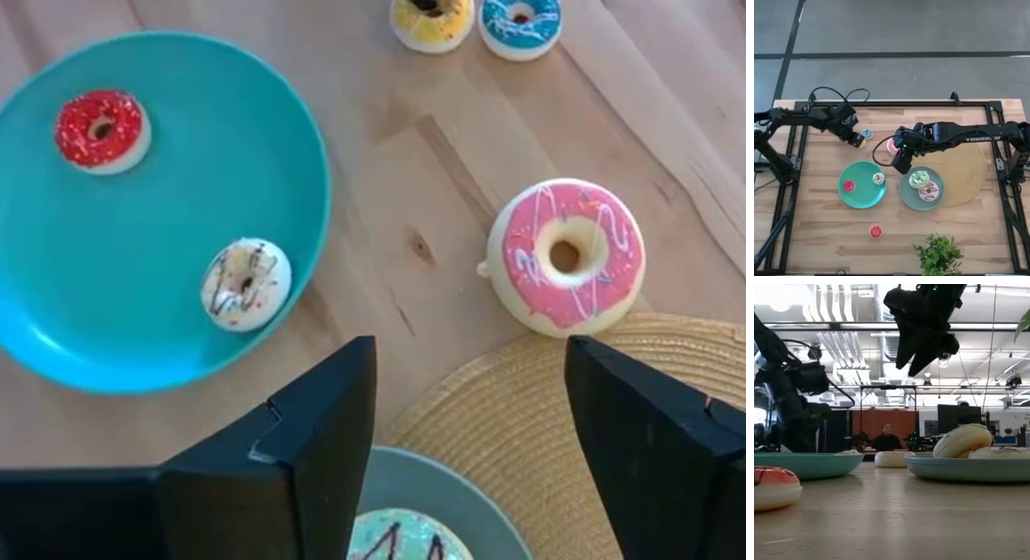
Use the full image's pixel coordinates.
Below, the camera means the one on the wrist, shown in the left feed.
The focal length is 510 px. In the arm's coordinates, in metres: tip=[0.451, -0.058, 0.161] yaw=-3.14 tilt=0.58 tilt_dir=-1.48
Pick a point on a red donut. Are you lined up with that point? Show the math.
Red donut: pixel (101, 130)
Where the gripper would land: (472, 382)
Error right in the picture: about -0.207 m
Error up in the picture: about 0.136 m
Picture right, in the arm's axes = (cos(yaw), sin(yaw)) = (cos(-3.14), sin(-3.14)) = (-1.000, -0.002)
Picture up, in the arm's axes = (-sin(yaw), cos(yaw)) = (0.002, -1.000)
Move = error right * picture right + error up * picture up = -0.207 * (-1.000, -0.002) + 0.136 * (0.002, -1.000) = (0.207, -0.136) m
New position = tip + move = (0.451, -0.058) + (0.207, -0.136) = (0.658, -0.194) m
Distance to move = sqrt(0.207^2 + (-0.136)^2) = 0.248 m
Lined up (within 0.02 m)? 0.248 >= 0.02, so no
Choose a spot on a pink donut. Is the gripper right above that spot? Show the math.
Pink donut: pixel (566, 277)
Where the gripper would land: (472, 382)
Error right in the picture: about 0.048 m
Error up in the picture: about 0.052 m
Picture right, in the arm's axes = (cos(yaw), sin(yaw)) = (cos(-3.14), sin(-3.14)) = (-1.000, -0.002)
Picture up, in the arm's axes = (-sin(yaw), cos(yaw)) = (0.002, -1.000)
Move = error right * picture right + error up * picture up = 0.048 * (-1.000, -0.002) + 0.052 * (0.002, -1.000) = (-0.048, -0.052) m
New position = tip + move = (0.451, -0.058) + (-0.048, -0.052) = (0.403, -0.110) m
Distance to move = sqrt((-0.048)^2 + (-0.052)^2) = 0.071 m
Lined up (within 0.02 m)? 0.071 >= 0.02, so no
